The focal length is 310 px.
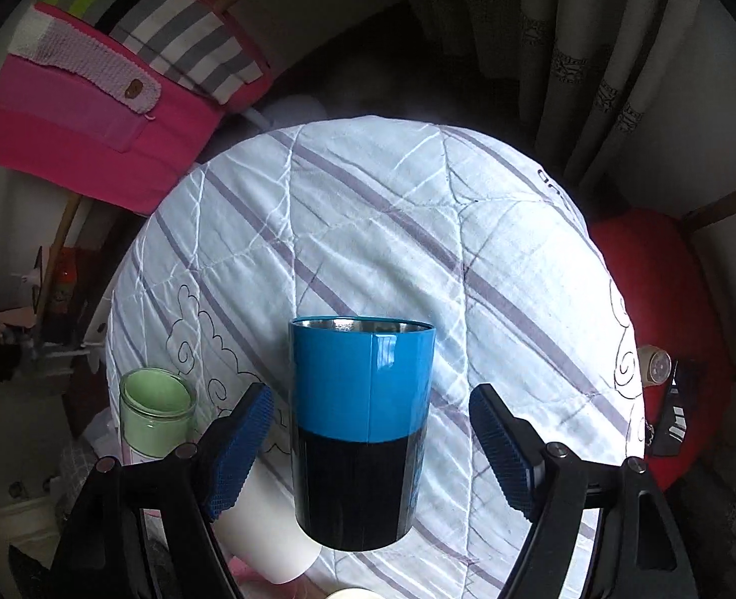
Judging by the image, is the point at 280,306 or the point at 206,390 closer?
the point at 280,306

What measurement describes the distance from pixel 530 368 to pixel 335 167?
16.0 cm

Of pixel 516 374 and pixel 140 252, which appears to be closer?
pixel 516 374

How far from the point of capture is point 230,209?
8.24 inches

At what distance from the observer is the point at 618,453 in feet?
0.384

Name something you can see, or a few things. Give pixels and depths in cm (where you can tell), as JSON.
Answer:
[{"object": "blue-and-black metal cup", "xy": [361, 432], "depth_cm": 10.7}, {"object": "round quilted table", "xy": [376, 225], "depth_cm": 16.9}, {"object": "red chair", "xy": [675, 299]}]

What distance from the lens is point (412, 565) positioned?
15.4 cm

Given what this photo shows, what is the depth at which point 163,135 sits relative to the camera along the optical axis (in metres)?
0.665

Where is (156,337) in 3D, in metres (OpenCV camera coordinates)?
(-0.199, 0.034, 0.241)

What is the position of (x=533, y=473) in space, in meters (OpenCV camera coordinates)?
(0.043, 0.045, 0.063)

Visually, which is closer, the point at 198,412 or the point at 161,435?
the point at 161,435

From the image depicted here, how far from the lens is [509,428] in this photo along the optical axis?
3.22 inches

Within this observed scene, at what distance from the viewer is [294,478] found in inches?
4.77

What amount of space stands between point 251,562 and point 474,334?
20.0 centimetres

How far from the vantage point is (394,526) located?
0.113 metres

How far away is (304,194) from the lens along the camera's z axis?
186mm

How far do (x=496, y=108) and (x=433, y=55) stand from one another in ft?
1.058

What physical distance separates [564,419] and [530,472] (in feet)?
0.302
